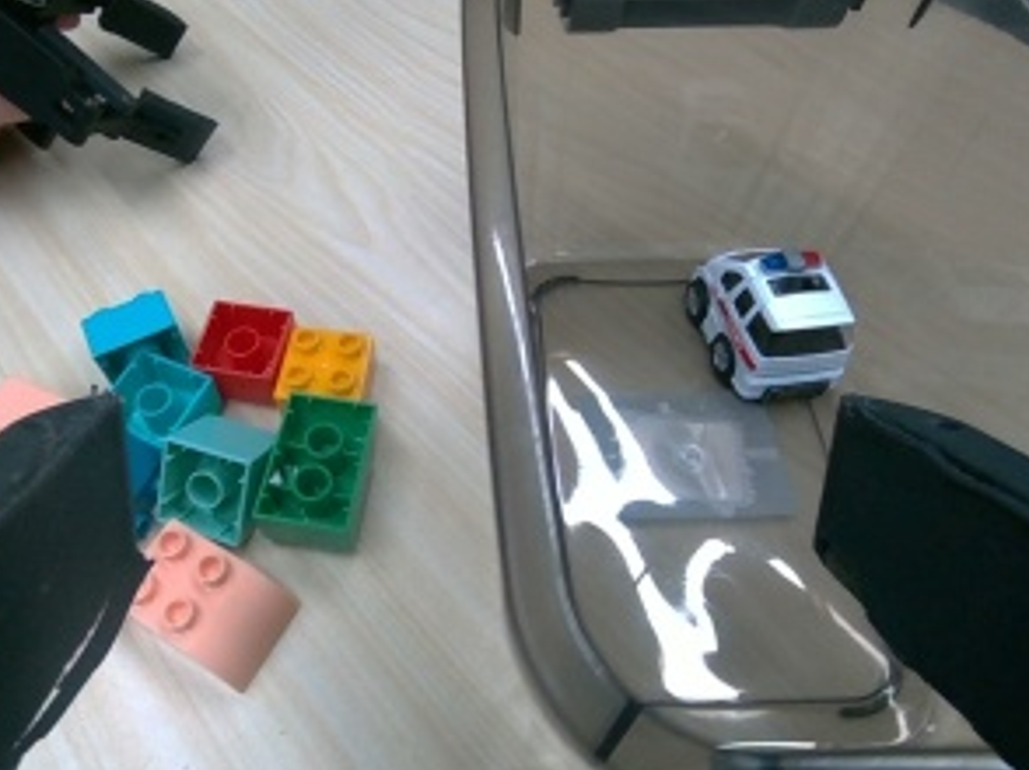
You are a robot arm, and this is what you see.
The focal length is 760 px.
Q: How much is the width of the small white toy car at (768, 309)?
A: 6cm
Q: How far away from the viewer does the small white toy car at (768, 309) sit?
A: 26cm
